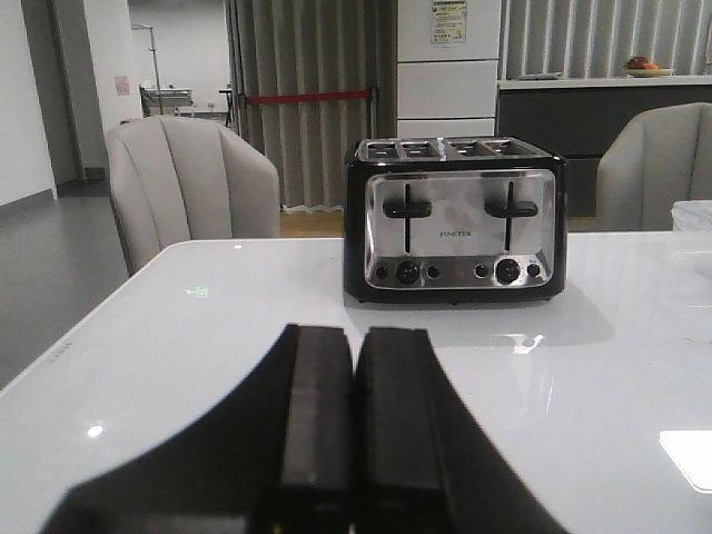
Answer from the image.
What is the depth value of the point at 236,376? 516 mm
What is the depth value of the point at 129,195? 1438 mm
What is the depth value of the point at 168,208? 1569 mm
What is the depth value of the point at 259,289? 727 mm
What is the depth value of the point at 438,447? 78 mm
